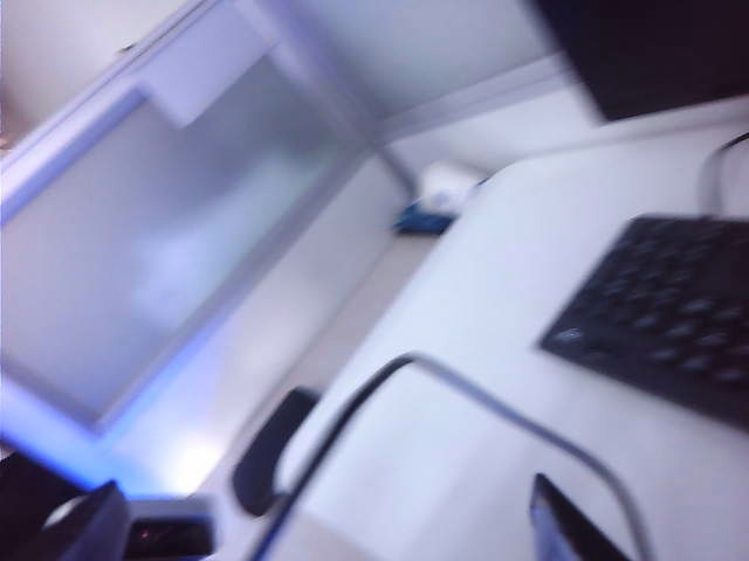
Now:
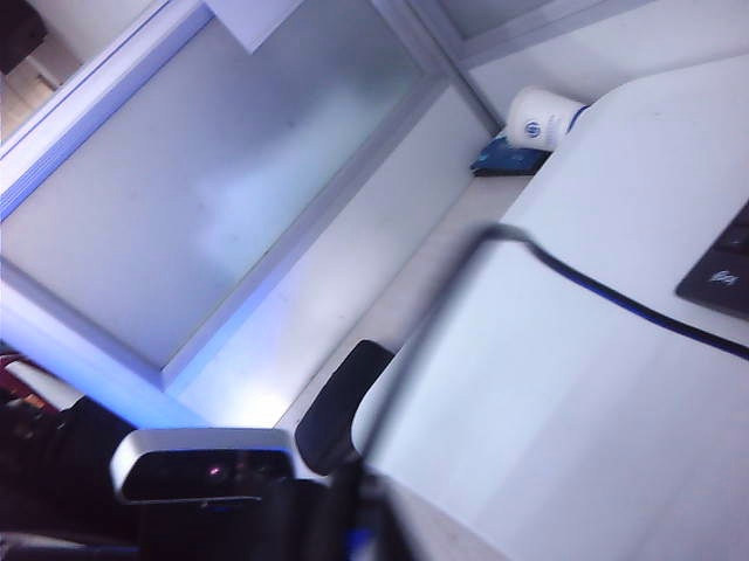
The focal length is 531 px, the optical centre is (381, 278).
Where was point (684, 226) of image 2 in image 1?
[544, 287]
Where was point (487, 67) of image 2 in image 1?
[403, 142]
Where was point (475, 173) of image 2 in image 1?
[395, 233]
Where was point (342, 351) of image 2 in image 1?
[276, 397]
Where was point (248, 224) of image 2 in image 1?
[186, 280]
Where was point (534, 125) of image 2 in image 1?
[442, 195]
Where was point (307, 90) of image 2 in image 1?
[242, 159]
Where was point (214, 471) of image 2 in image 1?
moved
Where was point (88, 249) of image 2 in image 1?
[29, 306]
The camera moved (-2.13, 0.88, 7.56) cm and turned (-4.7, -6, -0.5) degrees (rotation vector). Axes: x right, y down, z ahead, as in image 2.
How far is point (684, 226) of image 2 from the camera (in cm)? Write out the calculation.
Match in image 1: (544, 287)
Lens distortion: small
Corrected for the turn = (544, 287) rotated by (4.7, 6, 0.5) degrees = (608, 245)
Shift in x = 608 - 684 = -76 px
Pixels from centre = 608 - 381 = 227 px
Depth = (focal length × move right - pixels from centre × move ahead) / shift = (531 × (-2.13) - 227 × 7.56) / (-76) = (-1131.03 - 1716.12) / (-76) = -2847.15 / (-76) = 37.5 cm
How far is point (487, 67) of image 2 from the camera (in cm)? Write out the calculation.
Match in image 1: (403, 142)
Lens distortion: small
Corrected for the turn = (403, 142) rotated by (4.7, 6, 0.5) degrees = (462, 93)
Shift in y = 93 - 67 = 26 px
Pixels from centre = 93 - 278 = -185 px
Depth = (focal length × move down - pixels from centre × move ahead) / shift = (531 × 0.88 - (-185) × 7.56) / 26 = (467.28 - (-1398.6)) / 26 = 1865.88 / 26 = 71.8 cm
